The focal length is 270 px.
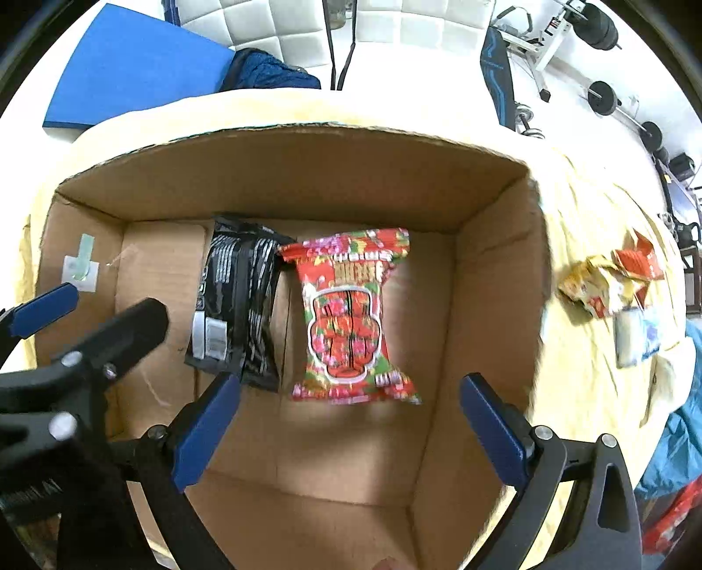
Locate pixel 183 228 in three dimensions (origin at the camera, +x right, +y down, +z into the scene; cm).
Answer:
(-14.5, -6.1, 20.0)

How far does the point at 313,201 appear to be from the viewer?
161mm

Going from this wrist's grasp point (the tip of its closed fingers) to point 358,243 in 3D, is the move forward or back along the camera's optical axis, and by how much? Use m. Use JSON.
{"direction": "forward", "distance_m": 0.033}

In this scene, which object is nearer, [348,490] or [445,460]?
[445,460]

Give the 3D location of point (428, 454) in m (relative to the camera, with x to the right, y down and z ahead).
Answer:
(0.062, 0.121, 0.176)

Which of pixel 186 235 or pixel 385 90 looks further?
pixel 385 90

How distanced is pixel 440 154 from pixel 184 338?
0.224 meters

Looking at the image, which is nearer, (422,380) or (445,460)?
(445,460)

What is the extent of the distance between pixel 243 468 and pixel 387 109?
0.341 meters

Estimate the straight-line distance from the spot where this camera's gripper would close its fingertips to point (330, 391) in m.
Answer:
0.042

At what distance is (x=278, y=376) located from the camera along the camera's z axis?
7.31 inches

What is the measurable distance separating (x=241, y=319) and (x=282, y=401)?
0.230 ft

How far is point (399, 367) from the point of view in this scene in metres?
0.189

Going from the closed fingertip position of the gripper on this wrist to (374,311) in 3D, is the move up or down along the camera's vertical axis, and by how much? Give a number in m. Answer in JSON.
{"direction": "up", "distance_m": 0.028}

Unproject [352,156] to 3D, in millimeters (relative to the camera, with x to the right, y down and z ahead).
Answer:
(2, -64, 110)

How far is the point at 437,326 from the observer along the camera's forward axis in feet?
0.620

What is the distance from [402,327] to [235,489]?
0.202 m

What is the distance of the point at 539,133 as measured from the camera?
810 millimetres

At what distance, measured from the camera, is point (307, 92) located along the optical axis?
19.8 cm

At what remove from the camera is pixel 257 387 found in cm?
18.9

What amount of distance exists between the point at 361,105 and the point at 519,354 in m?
0.225

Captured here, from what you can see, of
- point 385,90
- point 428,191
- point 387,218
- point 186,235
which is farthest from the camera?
point 385,90

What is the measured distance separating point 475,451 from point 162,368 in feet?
0.827

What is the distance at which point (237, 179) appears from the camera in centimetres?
13.5

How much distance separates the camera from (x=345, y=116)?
0.191 metres

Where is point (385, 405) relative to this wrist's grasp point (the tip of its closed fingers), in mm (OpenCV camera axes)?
(27, 44, 60)

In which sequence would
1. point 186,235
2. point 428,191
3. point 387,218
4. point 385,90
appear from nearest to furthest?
1. point 428,191
2. point 387,218
3. point 186,235
4. point 385,90
